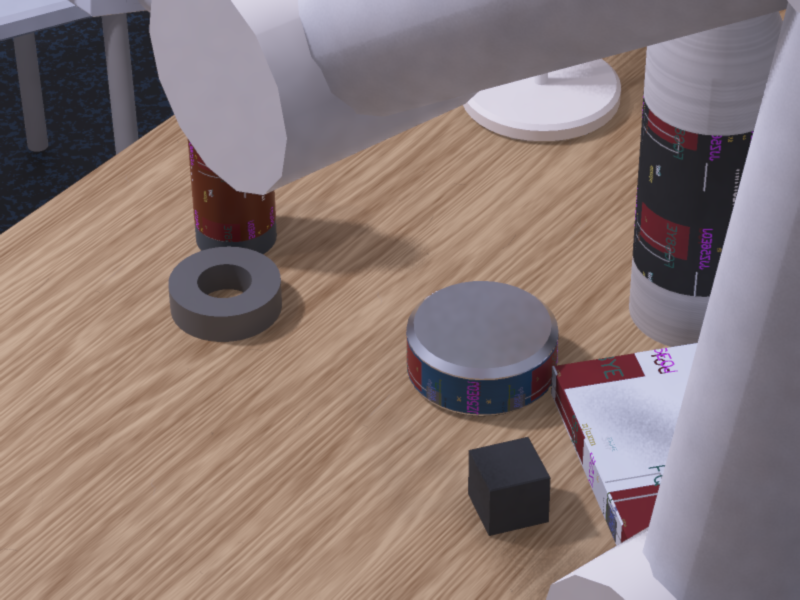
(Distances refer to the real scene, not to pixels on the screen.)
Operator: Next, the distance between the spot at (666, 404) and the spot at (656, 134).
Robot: 0.15 meters
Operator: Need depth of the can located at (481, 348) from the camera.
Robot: 1.27 meters
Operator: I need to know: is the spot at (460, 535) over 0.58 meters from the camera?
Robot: yes
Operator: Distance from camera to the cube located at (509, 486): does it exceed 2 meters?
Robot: no
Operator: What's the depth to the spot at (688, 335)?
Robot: 1.31 meters
